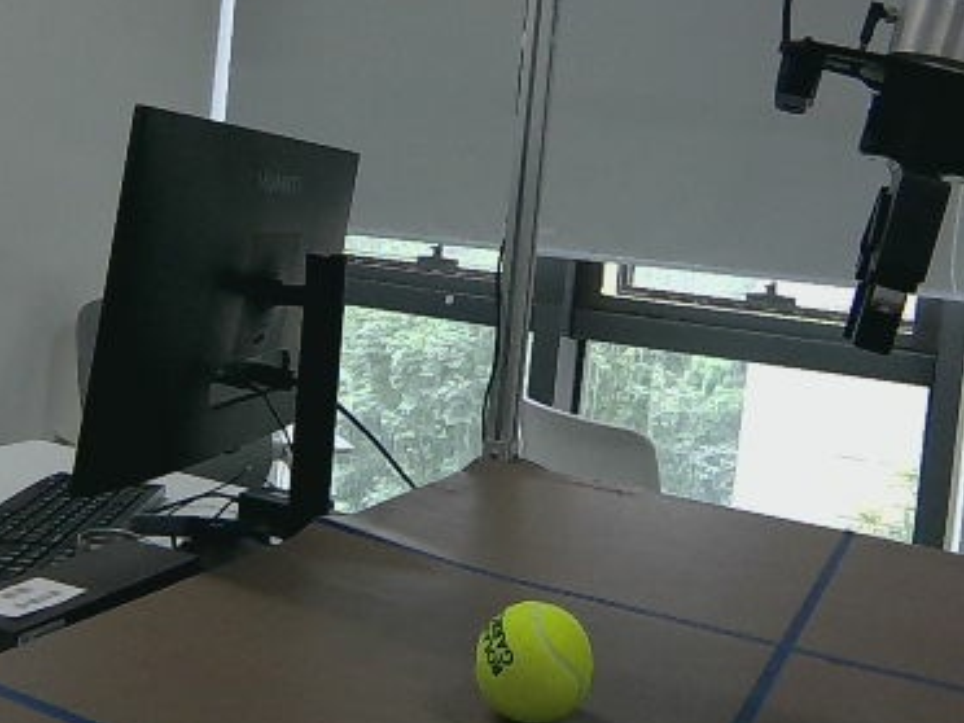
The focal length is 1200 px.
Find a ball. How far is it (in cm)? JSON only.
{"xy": [535, 662], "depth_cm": 67.5}
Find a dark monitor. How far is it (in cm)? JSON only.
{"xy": [216, 351], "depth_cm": 111.0}
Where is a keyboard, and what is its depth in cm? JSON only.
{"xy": [32, 527], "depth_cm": 123.2}
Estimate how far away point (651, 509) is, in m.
1.227
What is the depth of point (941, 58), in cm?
69.9
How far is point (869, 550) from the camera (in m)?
1.151
